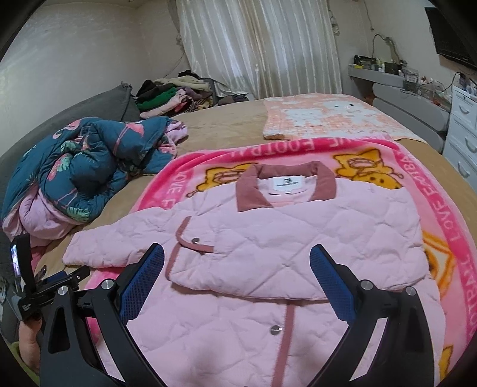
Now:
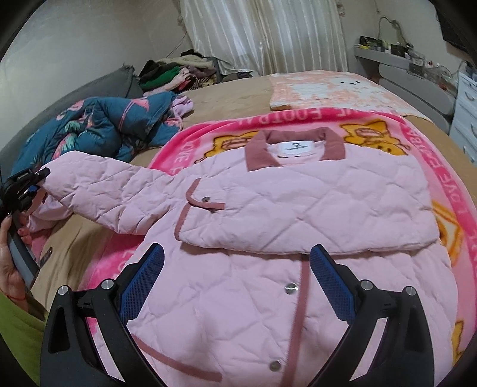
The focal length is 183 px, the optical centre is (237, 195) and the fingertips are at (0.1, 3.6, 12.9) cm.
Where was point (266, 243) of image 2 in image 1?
[252, 289]
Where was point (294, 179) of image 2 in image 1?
[282, 222]
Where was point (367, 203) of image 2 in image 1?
[355, 247]
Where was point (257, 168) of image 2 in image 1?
[247, 208]
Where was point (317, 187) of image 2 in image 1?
[305, 232]
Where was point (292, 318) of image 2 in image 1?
[276, 357]
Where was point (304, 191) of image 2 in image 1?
[291, 237]
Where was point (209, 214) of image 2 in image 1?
[198, 256]
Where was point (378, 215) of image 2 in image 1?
[365, 258]
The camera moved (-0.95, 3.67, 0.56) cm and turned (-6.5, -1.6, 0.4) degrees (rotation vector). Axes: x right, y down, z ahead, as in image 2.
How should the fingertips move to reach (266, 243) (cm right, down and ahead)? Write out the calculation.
In image 1: (252, 289)
Lens distortion: too large to triangulate
Estimated depth ≈ 22.6 cm
Right of the camera ≈ 3.7 cm
Down from the camera ≈ 6.2 cm
Offset = (right, down, depth) − fingertips = (3.7, 6.2, 22.6) − (0.1, 3.6, 12.9) = (3.6, 2.6, 9.7) cm
Would closing now pinch that exact spot? no
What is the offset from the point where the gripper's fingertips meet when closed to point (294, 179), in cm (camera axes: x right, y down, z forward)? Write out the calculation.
In image 1: (282, 222)
Lens distortion: too large to triangulate
Estimated depth ≈ 27.9 cm
Right of the camera ≈ 8.9 cm
Down from the camera ≈ -2.6 cm
Offset = (right, down, depth) − fingertips = (8.9, -2.6, 27.9) − (0.1, 3.6, 12.9) = (8.8, -6.2, 15.0) cm
Would closing now pinch that exact spot? no
